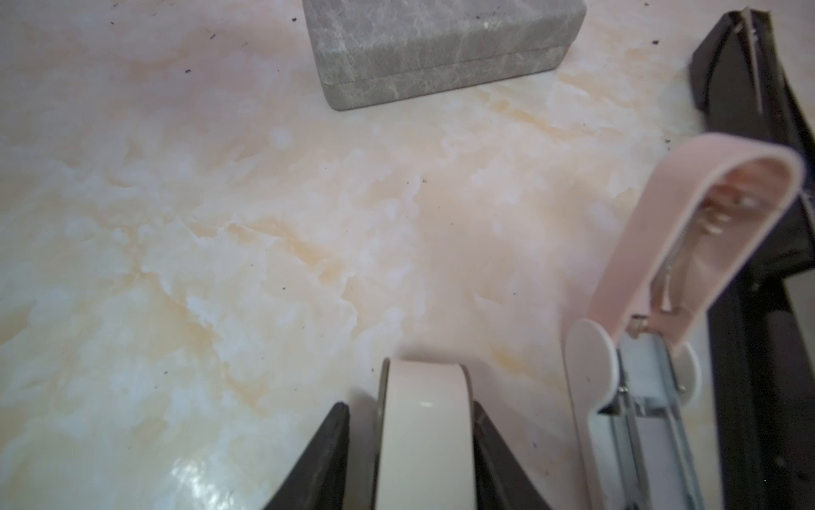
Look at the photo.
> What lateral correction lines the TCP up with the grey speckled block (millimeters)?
22mm right.
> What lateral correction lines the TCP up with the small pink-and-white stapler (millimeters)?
73mm right.
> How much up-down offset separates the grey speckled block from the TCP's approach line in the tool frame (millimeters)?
114mm up.
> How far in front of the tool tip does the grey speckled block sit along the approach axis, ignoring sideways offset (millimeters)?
124mm.
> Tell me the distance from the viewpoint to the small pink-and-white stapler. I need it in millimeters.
87mm.
